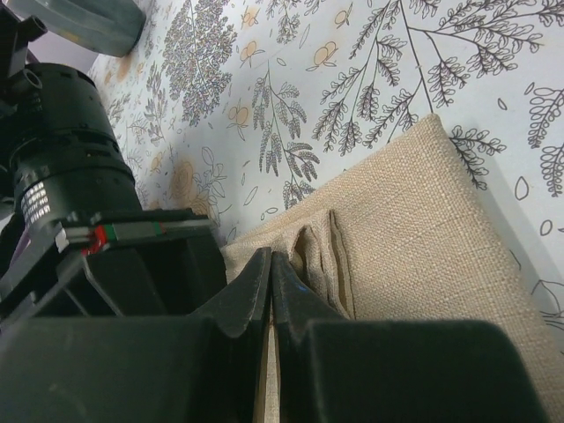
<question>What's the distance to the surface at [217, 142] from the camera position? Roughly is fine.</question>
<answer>9in.</answer>
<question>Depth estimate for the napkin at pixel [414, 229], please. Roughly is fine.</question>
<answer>5in.</answer>
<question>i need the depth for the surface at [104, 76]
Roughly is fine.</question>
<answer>18in.</answer>
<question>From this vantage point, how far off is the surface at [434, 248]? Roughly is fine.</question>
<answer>4in.</answer>
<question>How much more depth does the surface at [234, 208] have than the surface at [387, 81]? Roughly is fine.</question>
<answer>2in.</answer>
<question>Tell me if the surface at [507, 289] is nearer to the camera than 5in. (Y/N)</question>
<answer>Y.</answer>
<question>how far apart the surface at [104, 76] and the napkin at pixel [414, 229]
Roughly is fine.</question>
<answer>19in.</answer>
